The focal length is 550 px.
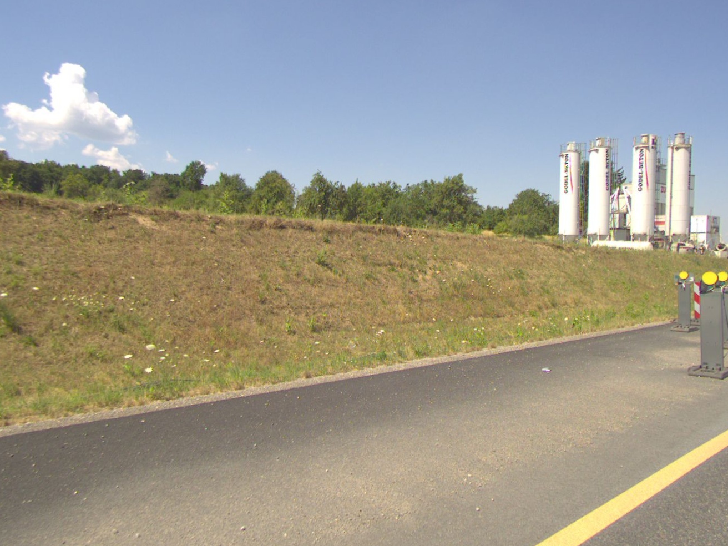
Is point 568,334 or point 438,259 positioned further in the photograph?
point 438,259

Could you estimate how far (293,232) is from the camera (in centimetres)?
1570

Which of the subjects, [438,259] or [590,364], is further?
[438,259]

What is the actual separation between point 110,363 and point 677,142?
280 ft

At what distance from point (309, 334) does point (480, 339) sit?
3.78 meters

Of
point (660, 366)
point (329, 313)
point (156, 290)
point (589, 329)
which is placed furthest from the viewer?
point (589, 329)

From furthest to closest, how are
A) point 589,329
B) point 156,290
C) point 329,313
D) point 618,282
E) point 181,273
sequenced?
point 618,282, point 589,329, point 329,313, point 181,273, point 156,290

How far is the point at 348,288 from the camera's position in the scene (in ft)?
47.4

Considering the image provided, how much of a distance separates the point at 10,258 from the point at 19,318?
5.48 feet

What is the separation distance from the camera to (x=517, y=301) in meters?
18.4

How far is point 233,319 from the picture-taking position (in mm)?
11311

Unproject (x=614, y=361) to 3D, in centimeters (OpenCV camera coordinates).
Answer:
(403, 137, 913)

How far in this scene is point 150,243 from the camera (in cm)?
1232

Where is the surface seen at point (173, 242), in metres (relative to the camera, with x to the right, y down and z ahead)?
(-4.51, -0.70, 12.83)

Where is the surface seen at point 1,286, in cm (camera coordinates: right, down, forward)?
(-629, 22, 926)

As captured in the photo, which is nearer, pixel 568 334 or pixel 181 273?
pixel 181 273

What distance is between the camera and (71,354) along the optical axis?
860 cm

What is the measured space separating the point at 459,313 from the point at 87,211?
32.8 ft

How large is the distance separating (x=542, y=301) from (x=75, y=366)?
1505cm

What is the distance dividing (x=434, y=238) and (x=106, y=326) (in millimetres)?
12863

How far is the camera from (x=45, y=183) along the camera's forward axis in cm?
1200

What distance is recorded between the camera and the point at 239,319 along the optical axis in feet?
37.4

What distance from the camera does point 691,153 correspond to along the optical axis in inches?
3033
